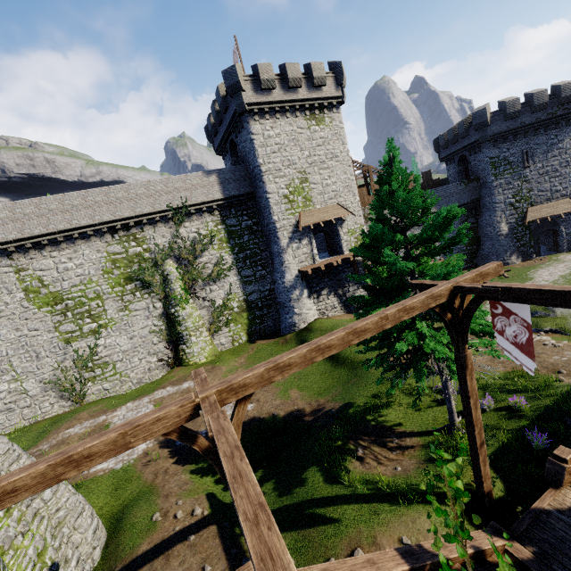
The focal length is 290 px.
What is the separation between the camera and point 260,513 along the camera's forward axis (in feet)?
7.78

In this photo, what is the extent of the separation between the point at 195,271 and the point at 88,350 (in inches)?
411

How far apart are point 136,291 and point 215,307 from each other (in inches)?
265

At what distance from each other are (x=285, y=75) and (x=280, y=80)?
0.62 metres

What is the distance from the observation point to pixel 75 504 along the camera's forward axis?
10.3 metres

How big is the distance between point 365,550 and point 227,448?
7.41 metres

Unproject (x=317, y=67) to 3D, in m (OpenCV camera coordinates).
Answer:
(2.77, -19.10, 25.00)

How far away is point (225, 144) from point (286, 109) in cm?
822

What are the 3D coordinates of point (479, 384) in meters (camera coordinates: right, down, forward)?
(9.43, 4.83, 13.87)

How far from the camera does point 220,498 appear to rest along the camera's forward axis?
37.5ft

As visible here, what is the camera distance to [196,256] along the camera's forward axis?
84.7ft

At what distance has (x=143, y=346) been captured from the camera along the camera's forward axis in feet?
80.5

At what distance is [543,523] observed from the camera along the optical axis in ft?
20.8

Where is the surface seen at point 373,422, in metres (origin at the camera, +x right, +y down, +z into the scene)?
(3.98, 6.20, 12.92)

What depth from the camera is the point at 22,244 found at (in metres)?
20.6

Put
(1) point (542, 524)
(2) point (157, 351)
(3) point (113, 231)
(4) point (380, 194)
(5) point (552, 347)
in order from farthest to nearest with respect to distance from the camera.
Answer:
(2) point (157, 351), (3) point (113, 231), (5) point (552, 347), (4) point (380, 194), (1) point (542, 524)

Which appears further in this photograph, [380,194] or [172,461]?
[172,461]

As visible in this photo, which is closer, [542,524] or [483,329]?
[542,524]

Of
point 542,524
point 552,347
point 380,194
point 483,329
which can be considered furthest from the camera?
point 552,347

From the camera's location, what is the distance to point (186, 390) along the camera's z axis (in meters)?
20.9

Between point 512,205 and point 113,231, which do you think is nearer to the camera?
point 113,231

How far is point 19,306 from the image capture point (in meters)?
21.1

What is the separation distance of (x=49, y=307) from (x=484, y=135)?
143ft
